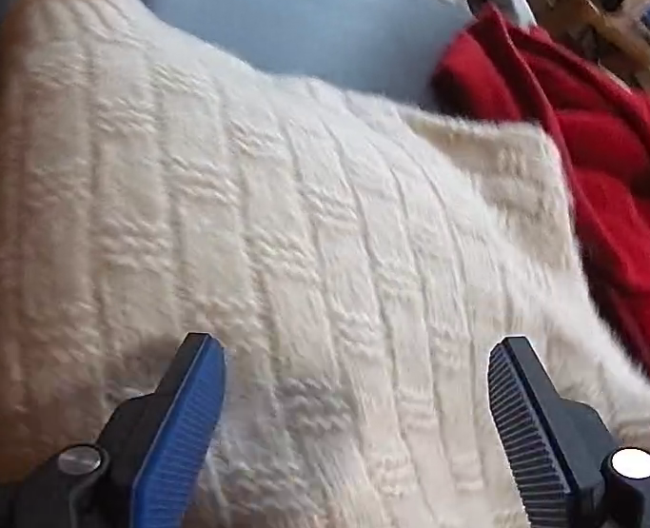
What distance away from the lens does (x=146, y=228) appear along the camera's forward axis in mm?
144

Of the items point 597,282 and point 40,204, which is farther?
point 597,282

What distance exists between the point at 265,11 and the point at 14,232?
26.0 centimetres

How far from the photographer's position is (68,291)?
0.132m

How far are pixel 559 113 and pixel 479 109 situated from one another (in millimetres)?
102

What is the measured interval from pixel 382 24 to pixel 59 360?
15.47 inches

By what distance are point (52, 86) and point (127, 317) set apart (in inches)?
2.88

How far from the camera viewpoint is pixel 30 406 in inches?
4.74

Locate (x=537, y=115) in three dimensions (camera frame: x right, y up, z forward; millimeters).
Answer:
(181, 123, 462)

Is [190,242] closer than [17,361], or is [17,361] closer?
[17,361]

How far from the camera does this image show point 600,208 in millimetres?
461

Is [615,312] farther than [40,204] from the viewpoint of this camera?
Yes

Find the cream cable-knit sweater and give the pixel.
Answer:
(264,287)

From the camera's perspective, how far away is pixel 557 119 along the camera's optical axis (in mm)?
476

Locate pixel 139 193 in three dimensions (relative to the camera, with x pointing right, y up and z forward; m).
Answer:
(-0.049, 0.018, 0.147)

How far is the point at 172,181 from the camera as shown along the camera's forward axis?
0.502 feet

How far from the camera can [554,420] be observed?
0.091 meters

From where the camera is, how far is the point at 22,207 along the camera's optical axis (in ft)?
0.456
